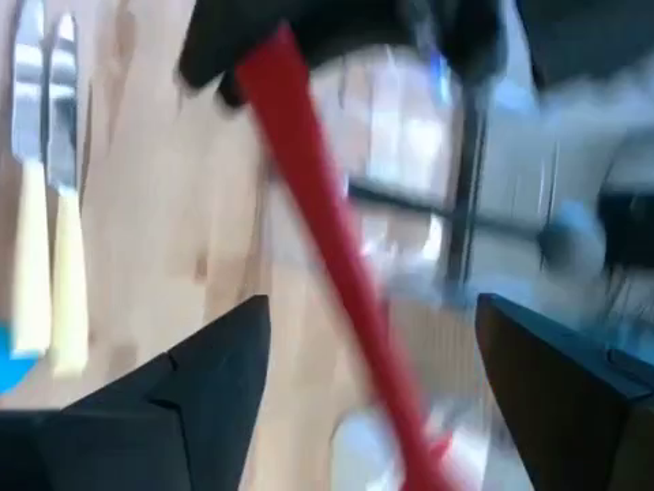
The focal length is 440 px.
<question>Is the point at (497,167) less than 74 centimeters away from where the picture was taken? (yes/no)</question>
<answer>Yes.</answer>
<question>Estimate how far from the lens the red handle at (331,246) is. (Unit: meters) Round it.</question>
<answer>0.14 meters.</answer>
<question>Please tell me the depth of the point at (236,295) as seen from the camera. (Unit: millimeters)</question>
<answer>350 millimeters.</answer>
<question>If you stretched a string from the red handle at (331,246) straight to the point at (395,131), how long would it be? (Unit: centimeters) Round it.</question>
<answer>32 centimeters.</answer>
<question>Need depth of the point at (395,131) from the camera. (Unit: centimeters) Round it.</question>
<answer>43 centimeters.</answer>
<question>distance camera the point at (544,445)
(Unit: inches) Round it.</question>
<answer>3 inches.</answer>
